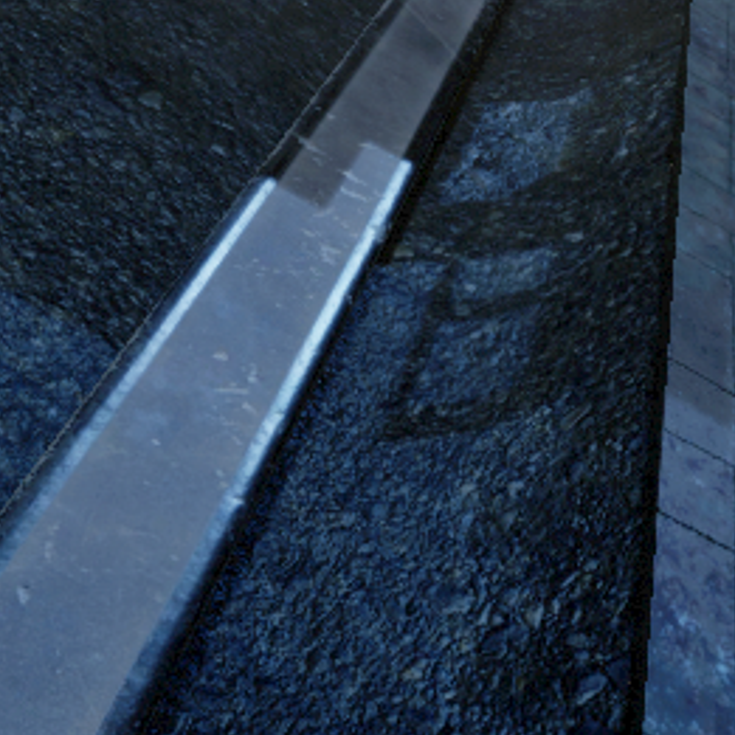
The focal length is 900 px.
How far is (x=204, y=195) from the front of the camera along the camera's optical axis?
5003mm

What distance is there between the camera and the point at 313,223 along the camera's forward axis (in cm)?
415

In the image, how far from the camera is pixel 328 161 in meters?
4.43

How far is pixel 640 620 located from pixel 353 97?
9.91 ft

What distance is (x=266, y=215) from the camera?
4.06m

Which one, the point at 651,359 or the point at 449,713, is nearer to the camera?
the point at 449,713

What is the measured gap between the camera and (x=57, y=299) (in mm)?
4285

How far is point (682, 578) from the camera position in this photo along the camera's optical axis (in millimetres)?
3343

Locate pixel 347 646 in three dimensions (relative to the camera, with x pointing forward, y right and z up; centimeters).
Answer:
(367, -6, -102)

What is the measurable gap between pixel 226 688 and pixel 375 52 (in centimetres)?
347

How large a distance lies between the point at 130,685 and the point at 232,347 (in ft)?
4.12

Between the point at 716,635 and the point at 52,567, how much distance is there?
2.21 metres

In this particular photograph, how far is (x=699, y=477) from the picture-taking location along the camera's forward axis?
3.67m

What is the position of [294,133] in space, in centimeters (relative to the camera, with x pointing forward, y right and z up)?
(445, -36, 120)

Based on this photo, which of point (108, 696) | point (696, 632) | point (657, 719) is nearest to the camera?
point (108, 696)

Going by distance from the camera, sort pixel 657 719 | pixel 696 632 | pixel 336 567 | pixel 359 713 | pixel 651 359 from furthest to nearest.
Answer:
1. pixel 651 359
2. pixel 336 567
3. pixel 359 713
4. pixel 696 632
5. pixel 657 719

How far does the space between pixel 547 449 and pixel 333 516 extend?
3.25 ft

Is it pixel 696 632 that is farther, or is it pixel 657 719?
pixel 696 632

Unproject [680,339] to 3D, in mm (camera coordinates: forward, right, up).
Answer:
(4139, 1464, 149)

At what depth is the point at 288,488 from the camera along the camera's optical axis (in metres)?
4.15

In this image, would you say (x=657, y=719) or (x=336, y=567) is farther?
(x=336, y=567)

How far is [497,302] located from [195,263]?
1877mm

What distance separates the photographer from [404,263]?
5.22 meters
